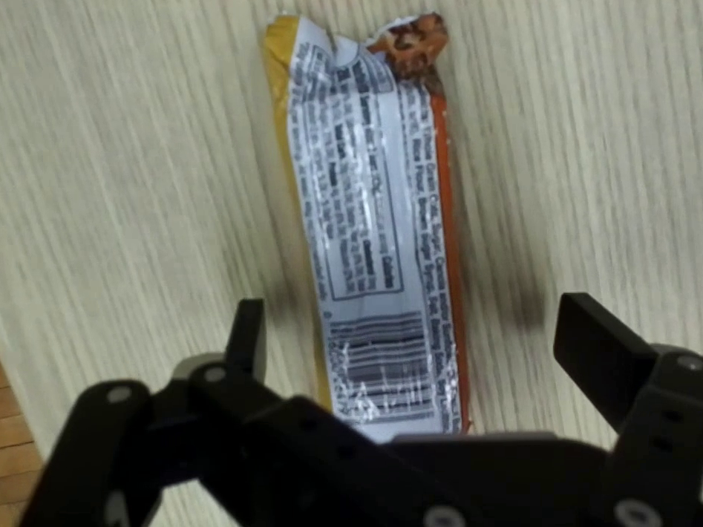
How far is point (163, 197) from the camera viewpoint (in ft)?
0.526

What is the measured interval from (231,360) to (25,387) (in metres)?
0.100

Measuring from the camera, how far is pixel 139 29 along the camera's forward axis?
0.148 metres

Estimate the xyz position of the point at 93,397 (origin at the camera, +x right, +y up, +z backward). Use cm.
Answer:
(-5.0, -2.6, -10.2)

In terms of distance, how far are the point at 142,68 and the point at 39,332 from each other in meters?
0.091

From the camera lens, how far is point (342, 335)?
0.147 metres

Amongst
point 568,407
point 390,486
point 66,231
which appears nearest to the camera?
point 390,486

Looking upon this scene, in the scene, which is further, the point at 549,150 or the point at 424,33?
the point at 549,150

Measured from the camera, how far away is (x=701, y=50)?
0.517ft

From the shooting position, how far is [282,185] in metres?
0.161

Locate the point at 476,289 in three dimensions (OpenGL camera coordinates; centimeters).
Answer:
(3.9, -0.8, -17.3)

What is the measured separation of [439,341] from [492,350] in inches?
1.47

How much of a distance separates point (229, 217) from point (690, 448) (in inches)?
4.88

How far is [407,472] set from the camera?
78mm

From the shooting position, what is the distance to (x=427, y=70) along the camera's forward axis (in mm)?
136

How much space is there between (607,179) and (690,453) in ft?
0.326

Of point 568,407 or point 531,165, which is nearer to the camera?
point 531,165

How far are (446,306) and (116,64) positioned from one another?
0.115m

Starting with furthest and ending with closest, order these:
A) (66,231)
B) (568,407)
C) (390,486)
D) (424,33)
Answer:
(568,407) > (66,231) > (424,33) > (390,486)

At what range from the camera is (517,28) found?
0.503 ft

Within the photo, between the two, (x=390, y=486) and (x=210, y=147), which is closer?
(x=390, y=486)

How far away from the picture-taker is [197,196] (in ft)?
0.527

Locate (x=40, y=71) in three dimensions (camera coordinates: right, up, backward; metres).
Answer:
(-0.090, 0.055, -0.149)
